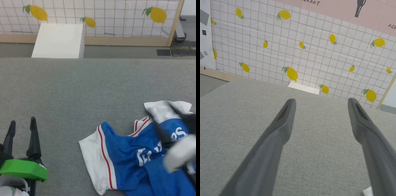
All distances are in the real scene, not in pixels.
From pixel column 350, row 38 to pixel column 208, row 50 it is 37.0 in.
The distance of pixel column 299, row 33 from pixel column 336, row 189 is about 30.9 in.
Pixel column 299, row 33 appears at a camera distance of 31.0 in.
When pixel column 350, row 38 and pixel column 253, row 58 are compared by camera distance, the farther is pixel column 253, row 58.
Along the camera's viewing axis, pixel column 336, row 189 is 7.7 in out.
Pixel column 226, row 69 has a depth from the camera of 40.1 in.
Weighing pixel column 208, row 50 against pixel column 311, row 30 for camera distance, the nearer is pixel column 311, row 30.
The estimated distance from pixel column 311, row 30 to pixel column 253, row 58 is 16.8 in.
